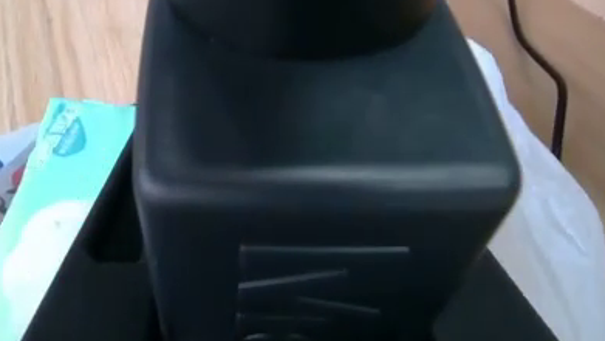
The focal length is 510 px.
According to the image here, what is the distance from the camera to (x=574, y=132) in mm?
327

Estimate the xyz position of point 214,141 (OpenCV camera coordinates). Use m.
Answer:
(-0.009, -0.003, 0.050)

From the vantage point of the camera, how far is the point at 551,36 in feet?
1.226

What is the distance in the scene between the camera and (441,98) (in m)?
0.057

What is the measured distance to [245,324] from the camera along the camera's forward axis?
0.220 feet

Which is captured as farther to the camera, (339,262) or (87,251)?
(87,251)

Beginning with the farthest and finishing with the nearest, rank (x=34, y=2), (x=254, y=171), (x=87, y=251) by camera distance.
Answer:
1. (x=34, y=2)
2. (x=87, y=251)
3. (x=254, y=171)

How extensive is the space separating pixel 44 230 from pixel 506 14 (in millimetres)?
365

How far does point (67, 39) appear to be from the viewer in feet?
1.045

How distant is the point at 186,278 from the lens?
0.058 meters

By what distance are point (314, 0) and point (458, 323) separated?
5.3 centimetres

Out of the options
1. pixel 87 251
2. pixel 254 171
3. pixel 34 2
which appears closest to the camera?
pixel 254 171

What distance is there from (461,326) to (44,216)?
0.125m

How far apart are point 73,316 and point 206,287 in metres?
0.027

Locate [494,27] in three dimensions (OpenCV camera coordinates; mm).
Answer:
(141, -107, 390)

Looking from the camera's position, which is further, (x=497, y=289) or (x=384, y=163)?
(x=497, y=289)

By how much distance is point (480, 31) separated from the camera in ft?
1.286

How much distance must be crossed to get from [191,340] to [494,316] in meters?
0.045

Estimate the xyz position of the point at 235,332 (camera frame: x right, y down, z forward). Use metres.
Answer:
(-0.009, 0.022, 0.069)

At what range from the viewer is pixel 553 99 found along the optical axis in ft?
1.121

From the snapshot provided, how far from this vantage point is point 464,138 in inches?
2.15
